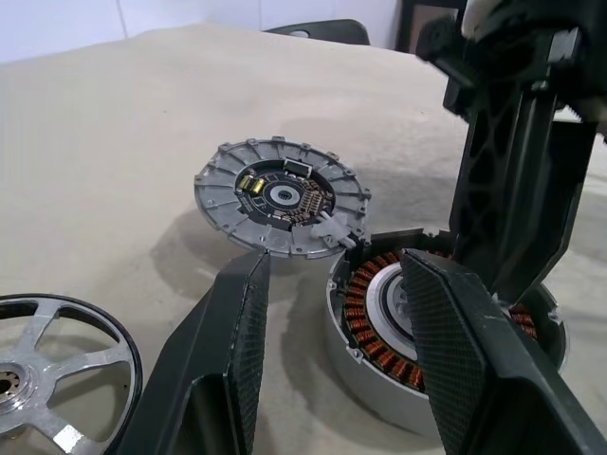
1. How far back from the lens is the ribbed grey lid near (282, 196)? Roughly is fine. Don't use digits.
Nineteen centimetres.
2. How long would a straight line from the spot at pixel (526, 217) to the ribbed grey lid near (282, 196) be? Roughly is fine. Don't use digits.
Eleven centimetres.
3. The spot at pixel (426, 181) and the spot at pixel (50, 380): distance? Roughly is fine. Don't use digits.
Twenty-five centimetres.
